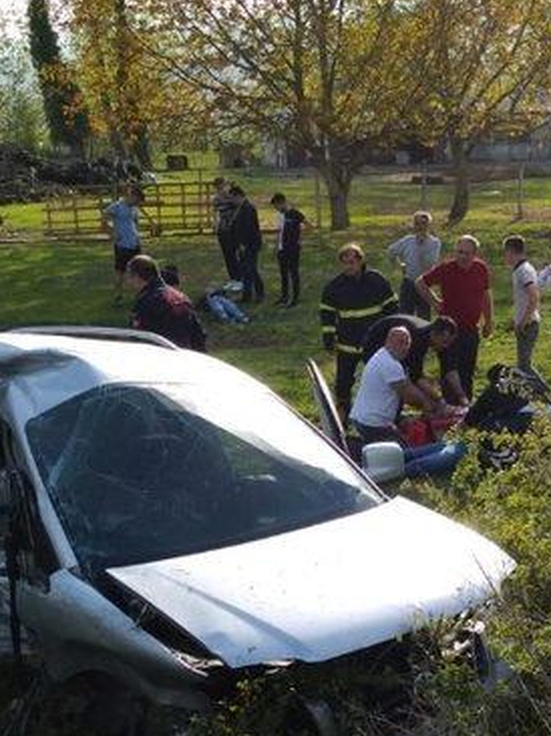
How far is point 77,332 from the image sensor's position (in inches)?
314

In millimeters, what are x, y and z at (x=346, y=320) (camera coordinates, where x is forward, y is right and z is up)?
(12131, 614, 398)

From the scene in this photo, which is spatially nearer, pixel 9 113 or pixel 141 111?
pixel 141 111

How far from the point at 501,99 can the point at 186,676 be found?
27.1 metres

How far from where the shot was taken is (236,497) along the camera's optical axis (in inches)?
237

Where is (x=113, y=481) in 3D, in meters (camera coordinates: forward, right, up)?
(6.02, -0.68, -0.48)

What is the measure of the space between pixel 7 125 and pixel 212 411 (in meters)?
51.3

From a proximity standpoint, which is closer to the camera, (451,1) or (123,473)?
(123,473)

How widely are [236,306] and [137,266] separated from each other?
7.96 m

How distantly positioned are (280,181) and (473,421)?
41.7m

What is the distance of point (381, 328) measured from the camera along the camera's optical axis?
10865 millimetres

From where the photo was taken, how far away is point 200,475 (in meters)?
6.12

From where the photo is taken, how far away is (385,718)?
186 inches

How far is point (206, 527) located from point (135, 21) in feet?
77.7

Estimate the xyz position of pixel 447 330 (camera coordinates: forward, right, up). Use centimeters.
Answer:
(1106, 135, 29)

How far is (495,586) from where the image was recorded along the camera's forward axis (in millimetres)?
5226

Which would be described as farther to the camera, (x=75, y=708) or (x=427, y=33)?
(x=427, y=33)

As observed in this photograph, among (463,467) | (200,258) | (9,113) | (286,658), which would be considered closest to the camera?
(286,658)

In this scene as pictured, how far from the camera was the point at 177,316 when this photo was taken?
11109 millimetres

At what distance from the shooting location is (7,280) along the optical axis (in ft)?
82.0

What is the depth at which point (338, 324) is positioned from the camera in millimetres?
12196

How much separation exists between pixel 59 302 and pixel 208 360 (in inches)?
577

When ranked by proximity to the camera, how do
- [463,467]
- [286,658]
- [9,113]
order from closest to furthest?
[286,658]
[463,467]
[9,113]
